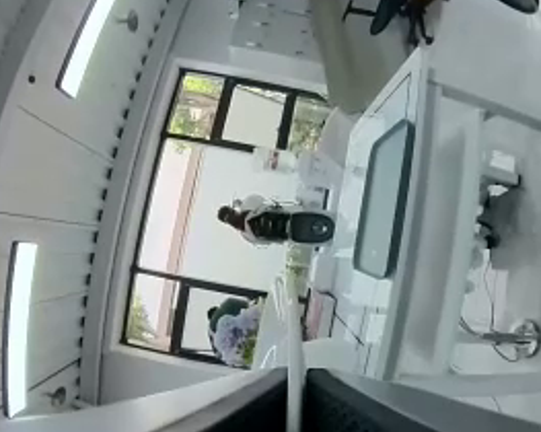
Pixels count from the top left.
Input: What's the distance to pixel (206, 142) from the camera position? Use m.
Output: Depth: 3.850 m.
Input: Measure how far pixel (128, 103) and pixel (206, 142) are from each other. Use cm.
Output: Straight line: 104.0 cm.
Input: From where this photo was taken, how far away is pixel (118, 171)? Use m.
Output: Maybe 3.407 m.
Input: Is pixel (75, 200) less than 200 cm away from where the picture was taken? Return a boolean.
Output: false
